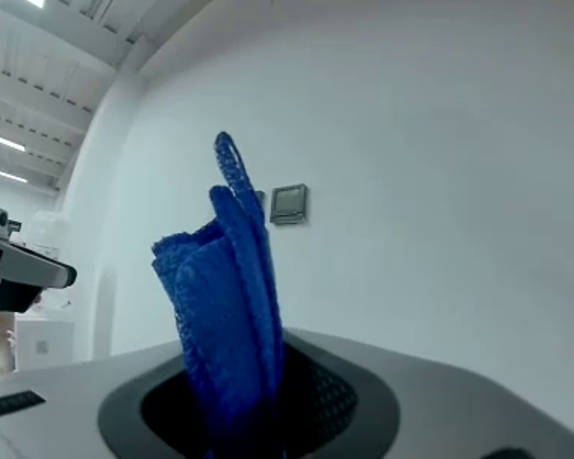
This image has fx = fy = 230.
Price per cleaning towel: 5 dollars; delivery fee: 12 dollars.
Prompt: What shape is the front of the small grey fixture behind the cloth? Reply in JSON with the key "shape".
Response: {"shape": "square"}

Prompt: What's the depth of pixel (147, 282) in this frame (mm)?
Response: 804 mm.

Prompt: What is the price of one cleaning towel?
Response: One cleaning towel costs 5 dollars.

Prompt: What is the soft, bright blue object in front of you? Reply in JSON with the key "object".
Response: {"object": "cloth"}

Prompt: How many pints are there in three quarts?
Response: There are six pints in three quarts.

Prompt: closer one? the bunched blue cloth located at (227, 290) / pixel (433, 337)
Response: The bunched blue cloth located at (227, 290).

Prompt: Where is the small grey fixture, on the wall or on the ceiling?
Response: The small grey fixture is on the wall.

